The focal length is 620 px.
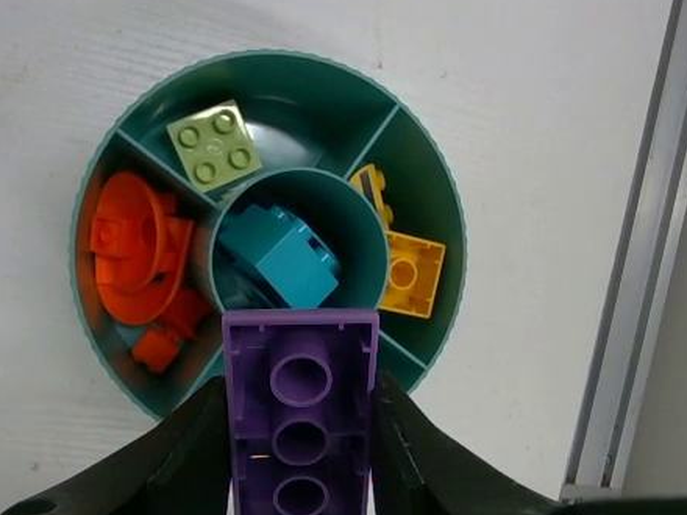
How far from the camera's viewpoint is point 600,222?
38.6 cm

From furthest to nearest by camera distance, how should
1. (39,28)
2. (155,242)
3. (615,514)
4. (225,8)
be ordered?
(225,8), (39,28), (155,242), (615,514)

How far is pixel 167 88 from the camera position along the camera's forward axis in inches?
8.54

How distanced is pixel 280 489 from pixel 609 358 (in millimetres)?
342

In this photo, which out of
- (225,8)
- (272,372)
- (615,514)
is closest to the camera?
(615,514)

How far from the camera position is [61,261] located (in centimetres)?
28.9

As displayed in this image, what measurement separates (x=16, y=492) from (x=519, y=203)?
310 millimetres

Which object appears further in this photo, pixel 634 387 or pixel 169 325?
pixel 634 387

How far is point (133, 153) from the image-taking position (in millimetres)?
226

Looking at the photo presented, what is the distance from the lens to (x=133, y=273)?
254 millimetres

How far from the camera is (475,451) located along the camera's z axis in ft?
1.198

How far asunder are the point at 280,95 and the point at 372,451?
188 millimetres

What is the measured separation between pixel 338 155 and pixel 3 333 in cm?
17.7

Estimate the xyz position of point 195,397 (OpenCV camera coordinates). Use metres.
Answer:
(-0.030, 0.028, 0.121)

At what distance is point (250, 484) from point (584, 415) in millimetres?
335

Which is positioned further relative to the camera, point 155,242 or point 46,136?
point 46,136

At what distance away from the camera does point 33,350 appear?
286 millimetres

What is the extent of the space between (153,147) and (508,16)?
0.217 metres

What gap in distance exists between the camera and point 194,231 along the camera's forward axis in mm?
247

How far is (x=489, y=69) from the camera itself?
35.7 centimetres

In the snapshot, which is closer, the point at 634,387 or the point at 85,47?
the point at 85,47

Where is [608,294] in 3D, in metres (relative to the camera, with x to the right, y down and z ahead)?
(0.175, 0.025, 0.411)

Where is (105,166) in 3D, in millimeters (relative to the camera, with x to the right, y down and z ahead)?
(-87, -33, 226)
